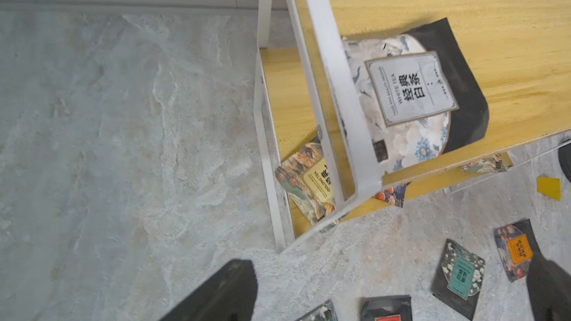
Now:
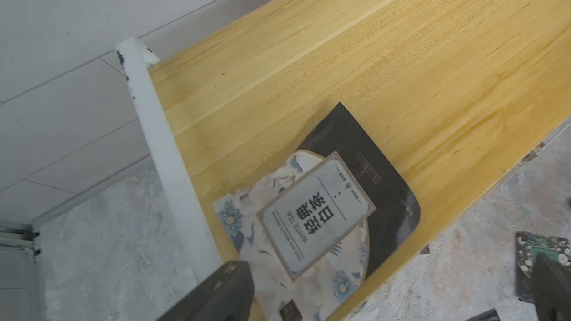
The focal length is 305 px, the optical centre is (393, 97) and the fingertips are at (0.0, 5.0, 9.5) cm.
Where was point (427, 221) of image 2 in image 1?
[491, 136]
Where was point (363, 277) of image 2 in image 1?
[440, 151]
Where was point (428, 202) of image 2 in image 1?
[491, 126]
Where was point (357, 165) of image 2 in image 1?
[449, 71]
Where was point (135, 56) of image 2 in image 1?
out of view
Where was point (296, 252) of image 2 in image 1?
[392, 107]
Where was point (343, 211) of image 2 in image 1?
[433, 98]
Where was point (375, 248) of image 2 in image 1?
[453, 136]
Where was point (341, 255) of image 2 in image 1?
[427, 127]
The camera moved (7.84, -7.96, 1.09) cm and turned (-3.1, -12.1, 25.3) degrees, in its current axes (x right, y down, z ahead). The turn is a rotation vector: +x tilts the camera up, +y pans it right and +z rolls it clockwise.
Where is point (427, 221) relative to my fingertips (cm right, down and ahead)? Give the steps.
In image 1: (491, 136)
Lens distortion: small
With the camera's turn undone = (491, 136) rotated by (3.1, 12.1, -25.3) degrees = (571, 58)
Shift in y = 58 - 221 = -163 px
Pixels from centre = 58 - 97 = -39 px
Depth = (focal length * move down - pixels from centre * move ahead) / shift = (305 * (-7.96) - (-39) * 1.09) / (-163) = (-2427.8 - (-42.51)) / (-163) = -2385.29 / (-163) = 14.6 cm
Right of the camera ~ 1.6 cm
Down from the camera ~ 5.6 cm
Offset = (right, down, depth) - fingertips = (1.6, 5.6, 14.6) - (0.0, 5.0, 9.5) = (1.6, 0.6, 5.1) cm
Between the fingers? no
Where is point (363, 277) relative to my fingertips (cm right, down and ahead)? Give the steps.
In image 1: (440, 151)
Lens distortion: small
With the camera's turn undone = (440, 151) rotated by (3.1, 12.1, -25.3) degrees = (523, 96)
Shift in y = 96 - 277 = -181 px
Pixels from centre = 96 - 97 = -1 px
Depth = (focal length * move down - pixels from centre * move ahead) / shift = (305 * (-7.96) - (-1) * 1.09) / (-181) = (-2427.8 - (-1.09)) / (-181) = -2426.71 / (-181) = 13.4 cm
Right of the camera ~ -1.3 cm
Down from the camera ~ 7.4 cm
Offset = (right, down, depth) - fingertips = (-1.3, 7.4, 13.4) - (0.0, 5.0, 9.5) = (-1.3, 2.4, 3.9) cm
Between the fingers? no
